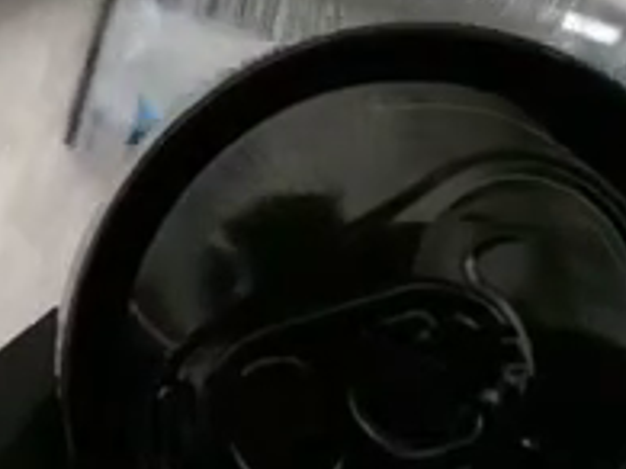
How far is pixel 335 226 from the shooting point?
0.267 feet

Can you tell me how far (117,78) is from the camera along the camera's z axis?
225 millimetres

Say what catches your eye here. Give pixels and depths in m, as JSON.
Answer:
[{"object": "upright beverage can", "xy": [418, 367], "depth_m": 0.080}]

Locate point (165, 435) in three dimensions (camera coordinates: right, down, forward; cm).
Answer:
(-1.1, 1.5, 8.0)

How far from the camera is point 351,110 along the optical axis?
8.3 cm

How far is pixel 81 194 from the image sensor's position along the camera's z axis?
0.904 feet

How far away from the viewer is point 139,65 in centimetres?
22.3

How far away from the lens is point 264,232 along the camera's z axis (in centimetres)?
8.2

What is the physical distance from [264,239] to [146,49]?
0.150 m

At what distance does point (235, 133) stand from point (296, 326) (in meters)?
0.016

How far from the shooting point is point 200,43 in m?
0.223

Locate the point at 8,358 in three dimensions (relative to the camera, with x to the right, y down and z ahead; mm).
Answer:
(-27, 11, 91)

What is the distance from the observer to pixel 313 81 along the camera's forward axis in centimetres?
8.2

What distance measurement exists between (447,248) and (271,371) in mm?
16
